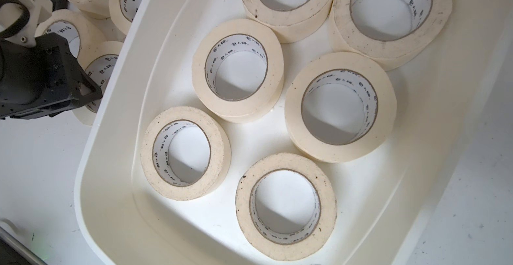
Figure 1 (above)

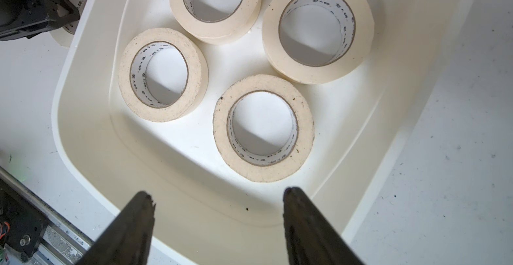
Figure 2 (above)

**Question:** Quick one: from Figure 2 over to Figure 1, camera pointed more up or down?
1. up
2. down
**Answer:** 1

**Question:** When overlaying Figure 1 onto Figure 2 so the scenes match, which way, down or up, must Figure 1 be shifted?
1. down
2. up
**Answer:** 2

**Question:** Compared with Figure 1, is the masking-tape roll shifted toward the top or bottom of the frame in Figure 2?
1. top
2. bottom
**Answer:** 1

